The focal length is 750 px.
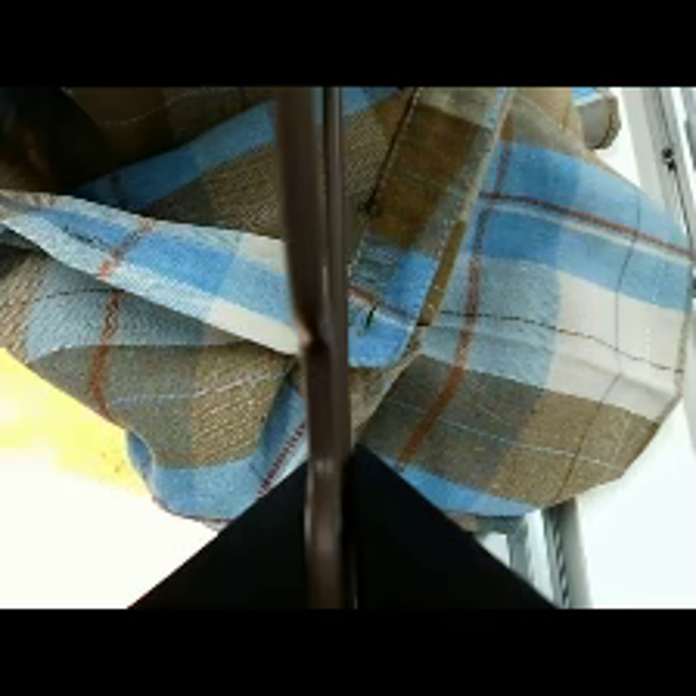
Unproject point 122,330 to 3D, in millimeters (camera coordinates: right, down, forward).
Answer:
(-67, -10, 247)

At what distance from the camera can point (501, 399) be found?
0.918 ft

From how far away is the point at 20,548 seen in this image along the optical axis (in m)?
0.264

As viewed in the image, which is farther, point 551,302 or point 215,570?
point 551,302

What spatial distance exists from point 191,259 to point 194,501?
0.079m

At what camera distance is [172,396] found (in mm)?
237

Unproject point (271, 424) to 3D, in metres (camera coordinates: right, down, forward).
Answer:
(-0.017, 0.020, 0.238)

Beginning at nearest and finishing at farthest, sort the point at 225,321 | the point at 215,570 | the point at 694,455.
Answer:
the point at 215,570 < the point at 225,321 < the point at 694,455

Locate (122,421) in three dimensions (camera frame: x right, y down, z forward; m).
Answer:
(-0.066, 0.020, 0.244)

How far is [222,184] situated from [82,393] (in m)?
0.084

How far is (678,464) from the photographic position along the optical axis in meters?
0.321

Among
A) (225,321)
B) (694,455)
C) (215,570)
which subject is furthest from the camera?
(694,455)

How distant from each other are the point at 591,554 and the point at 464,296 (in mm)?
121

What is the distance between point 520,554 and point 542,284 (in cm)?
10.8

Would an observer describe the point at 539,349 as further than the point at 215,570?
Yes

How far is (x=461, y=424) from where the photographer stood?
0.280m

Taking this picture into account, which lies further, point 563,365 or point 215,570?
point 563,365

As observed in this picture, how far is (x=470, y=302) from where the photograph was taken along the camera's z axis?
0.904 ft

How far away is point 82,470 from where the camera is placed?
0.899 feet

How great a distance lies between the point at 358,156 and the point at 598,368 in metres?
0.125

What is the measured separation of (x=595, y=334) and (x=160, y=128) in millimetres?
181

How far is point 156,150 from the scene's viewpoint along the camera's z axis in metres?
0.271

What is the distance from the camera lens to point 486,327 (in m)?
0.277
